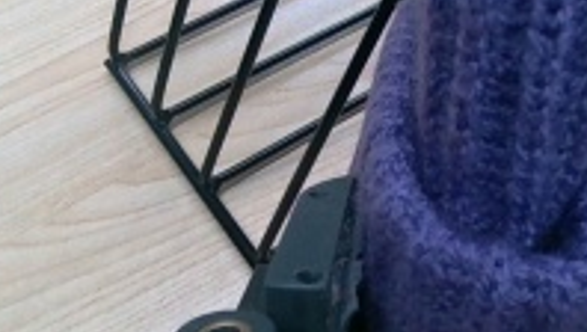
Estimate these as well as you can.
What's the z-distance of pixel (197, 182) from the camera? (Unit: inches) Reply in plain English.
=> Pixel (197, 182) lies at roughly 8.3 in from the camera.
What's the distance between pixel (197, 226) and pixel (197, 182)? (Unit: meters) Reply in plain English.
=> The real-world distance between pixel (197, 226) and pixel (197, 182) is approximately 0.014 m.
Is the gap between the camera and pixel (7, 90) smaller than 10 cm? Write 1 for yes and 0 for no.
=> 0
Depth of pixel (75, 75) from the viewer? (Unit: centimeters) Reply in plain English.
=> Pixel (75, 75) is at a depth of 23.9 cm.
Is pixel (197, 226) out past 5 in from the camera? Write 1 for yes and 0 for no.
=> 1
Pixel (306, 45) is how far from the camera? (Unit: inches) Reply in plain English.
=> The distance from the camera to pixel (306, 45) is 9.4 in.
